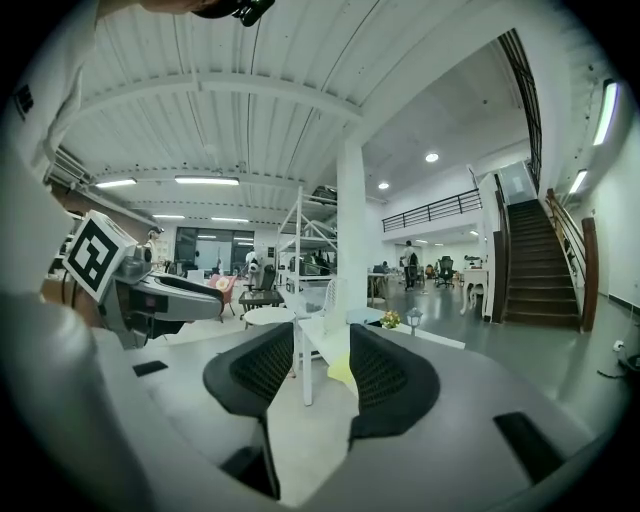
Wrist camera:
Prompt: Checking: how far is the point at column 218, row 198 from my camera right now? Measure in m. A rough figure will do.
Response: 3.86 m

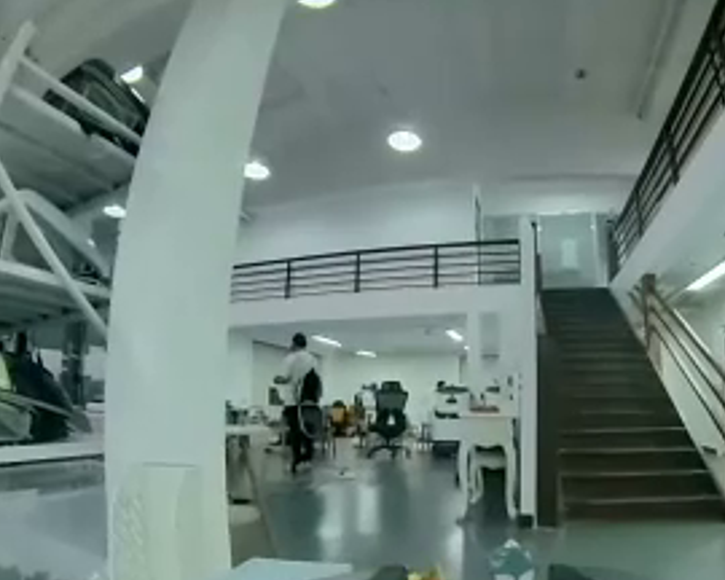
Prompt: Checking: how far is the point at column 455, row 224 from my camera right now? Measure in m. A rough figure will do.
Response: 7.23 m

